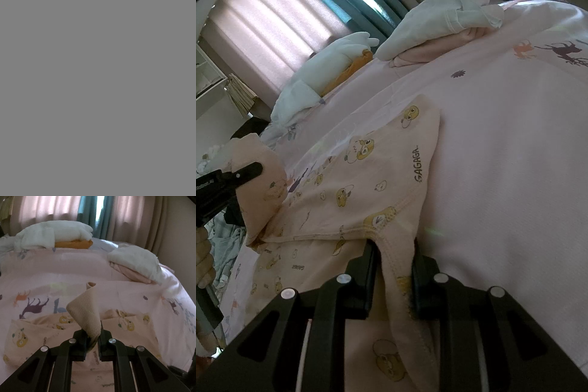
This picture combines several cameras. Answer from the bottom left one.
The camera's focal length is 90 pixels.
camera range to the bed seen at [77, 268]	0.382 m.
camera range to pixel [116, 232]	0.942 m.
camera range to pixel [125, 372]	0.040 m.
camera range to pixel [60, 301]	0.251 m.
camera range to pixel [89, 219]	0.816 m.
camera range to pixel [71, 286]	0.307 m.
